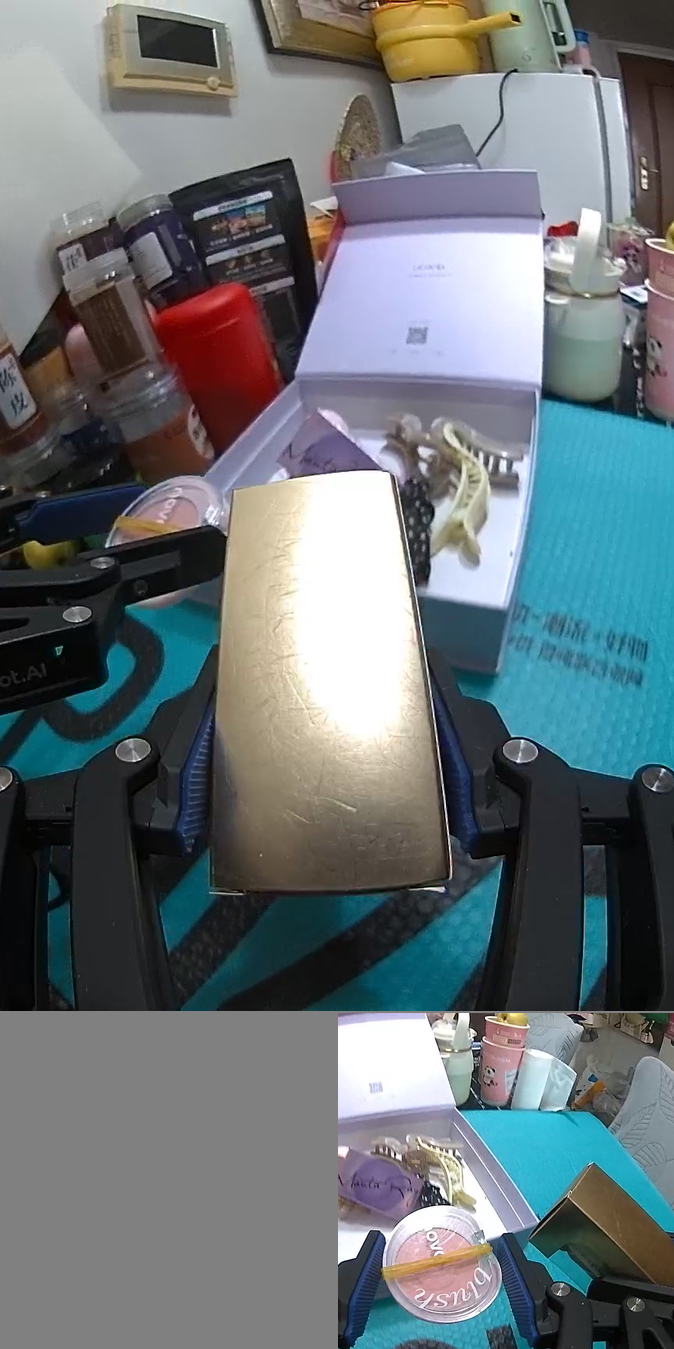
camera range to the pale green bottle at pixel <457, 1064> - 17.0 inches
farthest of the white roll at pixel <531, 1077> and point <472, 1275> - the white roll at pixel <531, 1077>
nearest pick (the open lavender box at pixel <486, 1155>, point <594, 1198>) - point <594, 1198>
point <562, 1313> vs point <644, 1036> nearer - point <562, 1313>
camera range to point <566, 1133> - 19.7 inches
